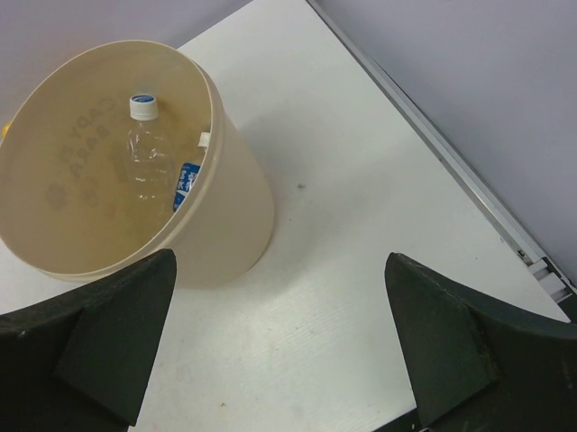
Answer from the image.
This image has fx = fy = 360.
the bin at 230,225 depth estimate: 35.5 cm
measured depth of the spot at 111,380: 9.5 cm
the metal rail at 469,193 camera range: 46.4 cm
distance from camera to the spot at 369,24: 53.4 cm
depth reading for the spot at 481,92: 38.6 cm
camera depth of the spot at 399,175: 48.6 cm
